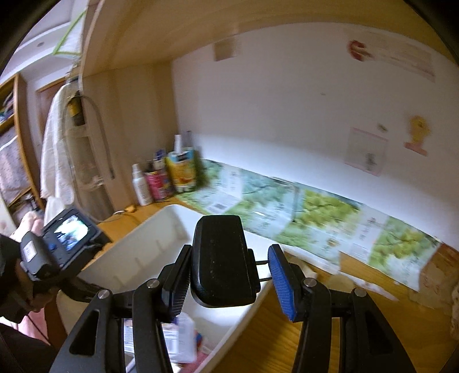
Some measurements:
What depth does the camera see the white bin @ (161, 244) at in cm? 33.8cm.
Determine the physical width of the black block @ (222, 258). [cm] 3.7cm, roughly.
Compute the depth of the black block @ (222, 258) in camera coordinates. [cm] The black block @ (222, 258) sits about 9.7cm away.
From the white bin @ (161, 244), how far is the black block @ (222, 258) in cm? approx 28.5cm
